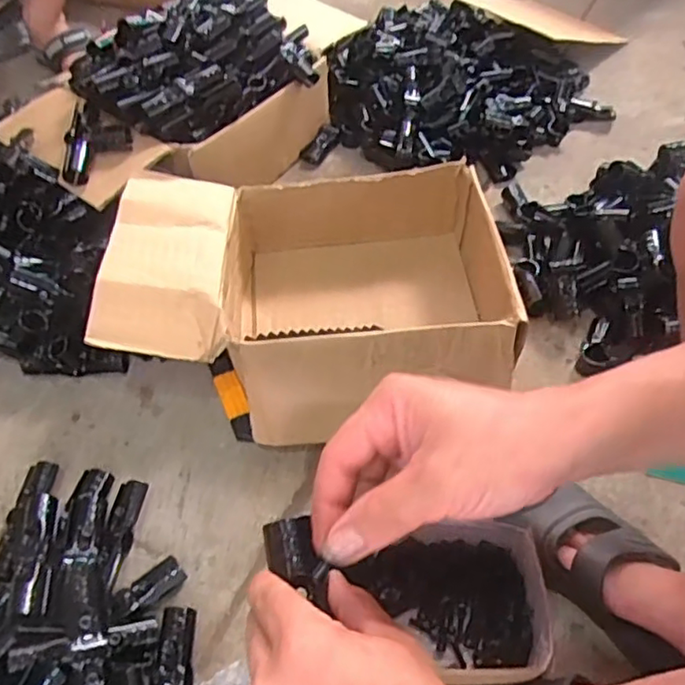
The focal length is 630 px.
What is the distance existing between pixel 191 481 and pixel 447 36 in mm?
927

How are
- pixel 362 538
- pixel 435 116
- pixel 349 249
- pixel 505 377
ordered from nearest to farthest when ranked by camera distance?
1. pixel 362 538
2. pixel 505 377
3. pixel 349 249
4. pixel 435 116

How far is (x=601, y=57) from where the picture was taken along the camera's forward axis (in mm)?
1210

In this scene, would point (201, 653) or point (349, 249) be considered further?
point (349, 249)

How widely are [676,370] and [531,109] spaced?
0.862 metres

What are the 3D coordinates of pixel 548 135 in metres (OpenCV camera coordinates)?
(0.347, -0.350, 1.060)

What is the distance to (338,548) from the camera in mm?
309

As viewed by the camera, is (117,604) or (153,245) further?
(153,245)

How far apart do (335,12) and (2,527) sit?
1004 mm

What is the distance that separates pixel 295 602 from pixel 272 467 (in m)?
0.452

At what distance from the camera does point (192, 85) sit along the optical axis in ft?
3.067

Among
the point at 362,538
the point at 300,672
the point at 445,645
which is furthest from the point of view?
the point at 445,645

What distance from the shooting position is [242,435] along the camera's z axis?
30.50 inches

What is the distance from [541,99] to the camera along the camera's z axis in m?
1.082

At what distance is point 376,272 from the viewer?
96.5 centimetres

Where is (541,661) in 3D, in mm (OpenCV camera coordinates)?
(171, 274, 540)

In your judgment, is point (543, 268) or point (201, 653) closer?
point (201, 653)

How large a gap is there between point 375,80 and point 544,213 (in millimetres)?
431

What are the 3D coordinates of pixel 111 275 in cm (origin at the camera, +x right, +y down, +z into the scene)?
(-26.8, -7.8, 72.9)

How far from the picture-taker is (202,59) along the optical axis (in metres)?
0.982

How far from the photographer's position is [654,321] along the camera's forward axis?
0.778 metres

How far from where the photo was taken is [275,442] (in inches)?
28.91

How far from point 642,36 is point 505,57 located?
1.044 feet
